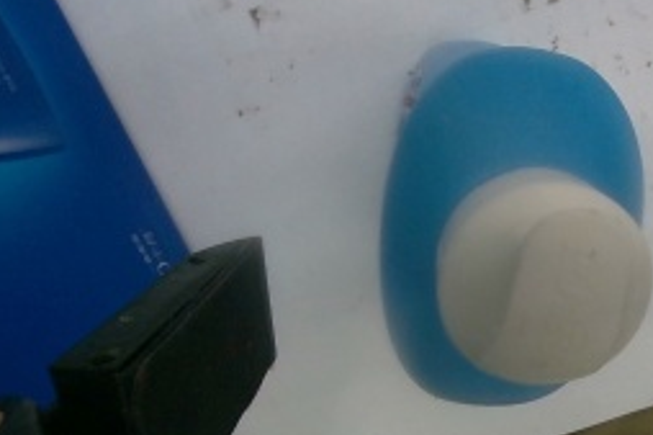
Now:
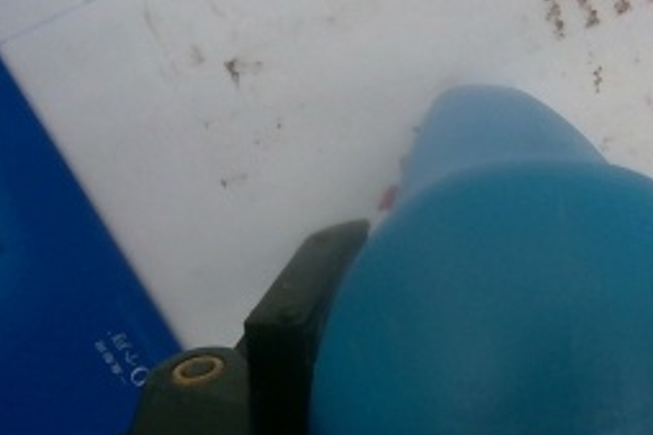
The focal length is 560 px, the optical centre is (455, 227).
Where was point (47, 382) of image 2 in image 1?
[99, 257]
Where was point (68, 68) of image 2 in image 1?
[109, 3]
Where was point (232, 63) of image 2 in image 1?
[255, 10]
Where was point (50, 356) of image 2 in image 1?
[100, 238]
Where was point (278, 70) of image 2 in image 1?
[294, 20]
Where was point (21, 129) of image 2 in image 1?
[69, 52]
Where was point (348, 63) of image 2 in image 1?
[353, 18]
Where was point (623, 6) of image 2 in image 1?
out of view
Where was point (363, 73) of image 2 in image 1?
[365, 27]
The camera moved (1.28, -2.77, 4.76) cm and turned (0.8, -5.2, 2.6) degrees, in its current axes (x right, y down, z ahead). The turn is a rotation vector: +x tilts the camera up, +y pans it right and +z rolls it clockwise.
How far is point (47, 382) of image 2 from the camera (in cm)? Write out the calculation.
In image 1: (99, 257)
Lens distortion: small
With the camera's turn undone = (99, 257) rotated by (-0.8, 5.2, -2.6) degrees = (168, 277)
Shift in x = 168 - 47 = 121 px
Pixels from centre = 168 - 455 = -287 px
Depth = (focal length * move right - pixels from centre * move ahead) / shift = (560 * 1.28 - (-287) * 4.76) / 121 = (716.8 - (-1366.12)) / 121 = 2082.92 / 121 = 17.2 cm
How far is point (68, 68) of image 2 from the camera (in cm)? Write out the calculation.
In image 1: (109, 3)
Lens distortion: small
With the camera's turn undone = (109, 3) rotated by (-0.8, 5.2, -2.6) degrees = (168, 37)
Shift in x = 168 - 68 = 100 px
Pixels from centre = 168 - 455 = -287 px
Depth = (focal length * move right - pixels from centre * move ahead) / shift = (560 * 1.28 - (-287) * 4.76) / 100 = (716.8 - (-1366.12)) / 100 = 2082.92 / 100 = 20.8 cm
